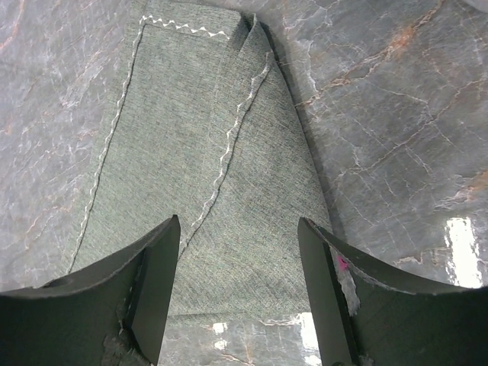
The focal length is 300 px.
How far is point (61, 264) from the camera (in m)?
0.402
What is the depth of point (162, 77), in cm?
30.2
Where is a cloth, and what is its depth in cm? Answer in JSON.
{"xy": [200, 142], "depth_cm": 27.5}
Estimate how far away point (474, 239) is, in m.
0.169
